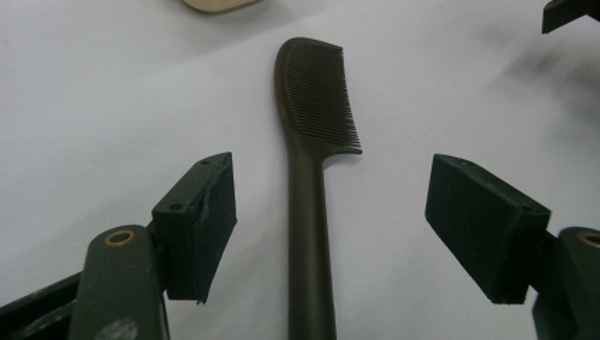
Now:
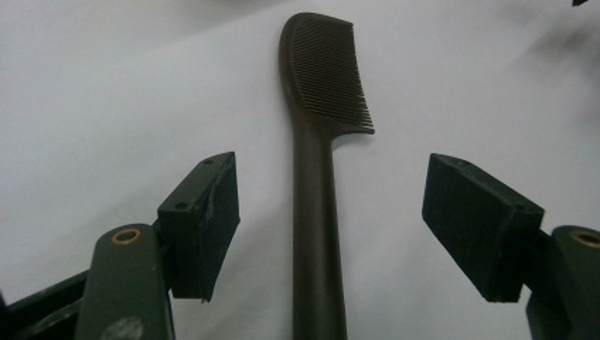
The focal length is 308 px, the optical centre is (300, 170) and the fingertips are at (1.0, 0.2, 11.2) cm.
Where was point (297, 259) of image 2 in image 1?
[292, 272]
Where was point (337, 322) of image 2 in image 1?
[328, 330]
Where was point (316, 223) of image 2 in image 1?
[309, 238]
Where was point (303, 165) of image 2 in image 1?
[297, 184]
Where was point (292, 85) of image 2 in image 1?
[286, 108]
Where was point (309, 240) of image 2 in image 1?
[302, 254]
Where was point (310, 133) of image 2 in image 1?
[303, 155]
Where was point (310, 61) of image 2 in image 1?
[304, 85]
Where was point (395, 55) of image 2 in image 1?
[381, 78]
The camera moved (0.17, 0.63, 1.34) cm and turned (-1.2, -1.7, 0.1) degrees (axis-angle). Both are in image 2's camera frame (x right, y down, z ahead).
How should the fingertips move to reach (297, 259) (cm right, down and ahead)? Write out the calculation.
Match in image 1: (292, 272)
Lens distortion: small
Corrected for the turn = (292, 272) rotated by (1.2, 1.7, -0.1) degrees = (301, 265)
Parallax in y = 265 - 259 = 6 px, too small to triangulate
Estimated depth ≈ 12.2 cm
Right of the camera = (x - centre x) * depth / focal length = (297 - 300) * 12.2 / 308 = -0.1 cm
Down from the camera = (y - centre y) * depth / focal length = (259 - 170) * 12.2 / 308 = 3.5 cm
Offset = (right, down, depth) - fingertips = (-0.1, 3.5, 12.2) - (1.0, 0.2, 11.2) = (-1.1, 3.3, 1.0) cm
Between the fingers? no
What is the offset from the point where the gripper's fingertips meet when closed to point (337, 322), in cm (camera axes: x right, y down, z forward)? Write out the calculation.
Match in image 1: (328, 330)
Lens distortion: small
Corrected for the turn = (328, 330) rotated by (1.2, 1.7, -0.1) degrees = (337, 322)
Parallax in x = 337 - 337 = 0 px, too small to triangulate
Estimated depth ≈ 11.0 cm
Right of the camera = (x - centre x) * depth / focal length = (337 - 300) * 11.0 / 308 = 1.3 cm
Down from the camera = (y - centre y) * depth / focal length = (322 - 170) * 11.0 / 308 = 5.4 cm
Offset = (right, down, depth) - fingertips = (1.3, 5.4, 11.0) - (1.0, 0.2, 11.2) = (0.3, 5.2, -0.2) cm
Between the fingers? no
